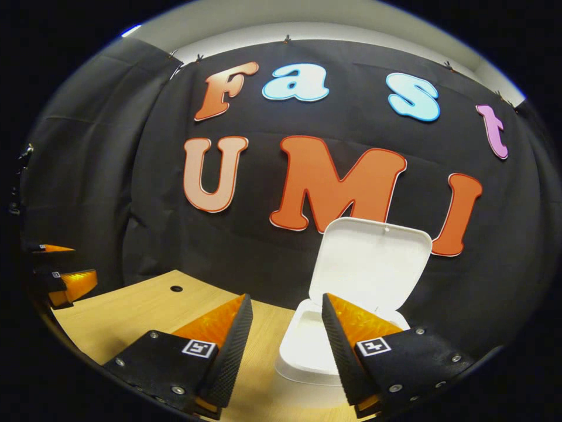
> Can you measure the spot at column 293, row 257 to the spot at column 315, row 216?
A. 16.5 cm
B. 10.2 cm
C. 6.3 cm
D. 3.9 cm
A. 16.5 cm
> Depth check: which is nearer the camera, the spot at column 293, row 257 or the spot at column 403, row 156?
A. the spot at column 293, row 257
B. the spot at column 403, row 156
B. the spot at column 403, row 156
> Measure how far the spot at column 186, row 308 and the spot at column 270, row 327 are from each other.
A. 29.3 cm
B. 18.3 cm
A. 29.3 cm
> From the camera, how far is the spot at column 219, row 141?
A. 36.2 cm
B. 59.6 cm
B. 59.6 cm
